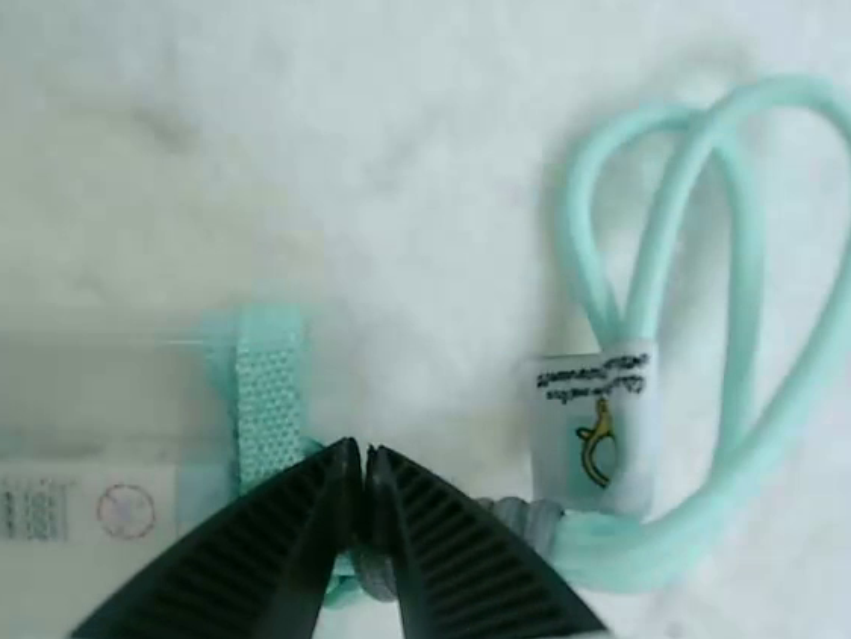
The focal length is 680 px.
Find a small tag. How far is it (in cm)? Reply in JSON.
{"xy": [592, 400], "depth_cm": 13.6}
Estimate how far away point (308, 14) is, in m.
0.13
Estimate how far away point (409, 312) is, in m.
0.14
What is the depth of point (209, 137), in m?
0.13
